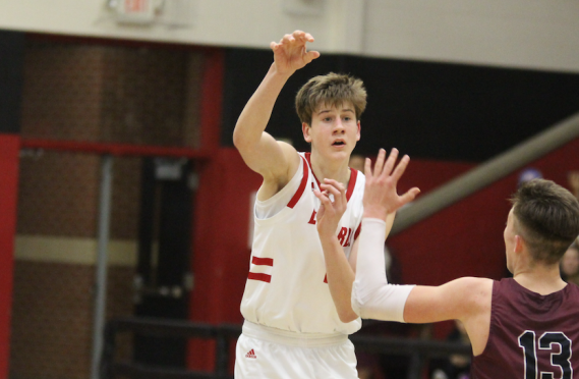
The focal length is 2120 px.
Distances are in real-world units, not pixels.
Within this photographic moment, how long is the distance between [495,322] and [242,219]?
13.3m

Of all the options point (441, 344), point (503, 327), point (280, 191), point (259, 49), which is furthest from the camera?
point (259, 49)

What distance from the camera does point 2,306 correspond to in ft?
59.2

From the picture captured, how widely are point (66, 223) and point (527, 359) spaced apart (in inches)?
652

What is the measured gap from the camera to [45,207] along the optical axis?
21654 mm

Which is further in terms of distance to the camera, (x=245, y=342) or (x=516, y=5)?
(x=516, y=5)

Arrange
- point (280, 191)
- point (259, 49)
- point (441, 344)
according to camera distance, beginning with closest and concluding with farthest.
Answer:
point (280, 191)
point (441, 344)
point (259, 49)

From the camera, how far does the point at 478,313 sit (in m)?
5.42

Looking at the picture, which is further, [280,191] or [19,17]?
[19,17]

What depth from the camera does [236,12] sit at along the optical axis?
18584mm

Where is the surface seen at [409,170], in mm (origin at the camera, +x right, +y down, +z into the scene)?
(1127, -177, 19852)

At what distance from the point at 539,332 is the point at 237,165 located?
13.4 meters

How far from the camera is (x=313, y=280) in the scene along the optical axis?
7.50 meters

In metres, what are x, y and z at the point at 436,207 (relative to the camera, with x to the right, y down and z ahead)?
(1.24, 0.15, 17.95)

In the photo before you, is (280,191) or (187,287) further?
(187,287)

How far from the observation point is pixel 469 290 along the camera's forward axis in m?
5.44

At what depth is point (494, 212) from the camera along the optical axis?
18383mm

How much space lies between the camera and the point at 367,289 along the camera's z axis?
19.2 ft

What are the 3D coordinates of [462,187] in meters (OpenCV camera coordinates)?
(1.48, -0.01, 18.08)

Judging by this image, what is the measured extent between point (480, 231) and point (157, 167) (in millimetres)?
3105

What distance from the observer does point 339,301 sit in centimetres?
630

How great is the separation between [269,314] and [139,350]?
12.2 meters

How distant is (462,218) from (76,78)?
4164 millimetres
